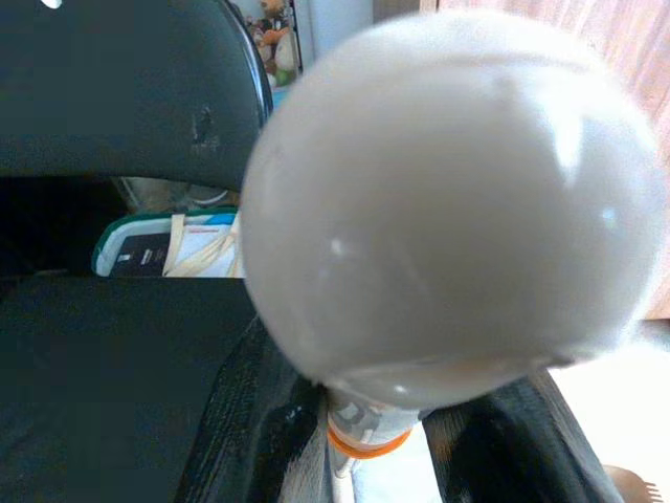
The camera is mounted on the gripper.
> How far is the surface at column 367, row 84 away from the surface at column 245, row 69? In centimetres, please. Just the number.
29
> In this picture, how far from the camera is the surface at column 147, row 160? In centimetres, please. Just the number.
36
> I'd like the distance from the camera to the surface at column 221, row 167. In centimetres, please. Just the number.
35
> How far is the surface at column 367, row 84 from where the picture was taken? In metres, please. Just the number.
0.07
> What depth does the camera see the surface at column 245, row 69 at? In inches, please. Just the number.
13
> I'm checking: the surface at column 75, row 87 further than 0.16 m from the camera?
Yes.
